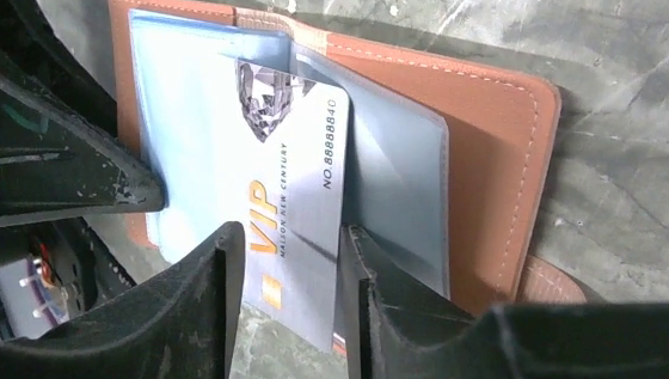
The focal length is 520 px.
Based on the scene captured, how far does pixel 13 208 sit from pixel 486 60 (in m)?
0.174

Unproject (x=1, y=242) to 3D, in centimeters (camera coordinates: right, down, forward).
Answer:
(-23.9, 3.8, 36.1)

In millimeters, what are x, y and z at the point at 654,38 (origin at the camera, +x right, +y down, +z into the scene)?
(55, -26, 90)

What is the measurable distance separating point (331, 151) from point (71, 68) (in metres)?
0.129

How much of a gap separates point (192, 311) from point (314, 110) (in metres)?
0.062

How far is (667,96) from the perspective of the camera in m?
0.092

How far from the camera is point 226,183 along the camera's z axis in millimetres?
171

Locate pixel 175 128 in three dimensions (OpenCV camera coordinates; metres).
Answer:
(-0.056, -0.021, 0.180)

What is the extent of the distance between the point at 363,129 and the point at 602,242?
0.058 m

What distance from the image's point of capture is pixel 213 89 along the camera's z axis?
159 millimetres

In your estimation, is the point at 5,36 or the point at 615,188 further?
the point at 5,36

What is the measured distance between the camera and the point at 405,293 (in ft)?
0.310

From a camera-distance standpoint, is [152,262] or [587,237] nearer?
[587,237]

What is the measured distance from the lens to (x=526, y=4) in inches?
4.06

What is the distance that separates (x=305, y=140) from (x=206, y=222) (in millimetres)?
65

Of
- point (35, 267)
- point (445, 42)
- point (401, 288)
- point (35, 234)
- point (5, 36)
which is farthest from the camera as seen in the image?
point (35, 267)

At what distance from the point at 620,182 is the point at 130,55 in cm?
16.1

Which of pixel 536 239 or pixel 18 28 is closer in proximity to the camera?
pixel 536 239

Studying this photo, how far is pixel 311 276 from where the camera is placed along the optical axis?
0.159 meters

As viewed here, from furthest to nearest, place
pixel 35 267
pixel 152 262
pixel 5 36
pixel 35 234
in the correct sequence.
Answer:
1. pixel 35 267
2. pixel 35 234
3. pixel 152 262
4. pixel 5 36

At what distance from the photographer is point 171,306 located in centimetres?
8.8

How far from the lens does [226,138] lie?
0.163 metres

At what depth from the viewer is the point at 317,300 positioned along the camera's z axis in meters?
0.162
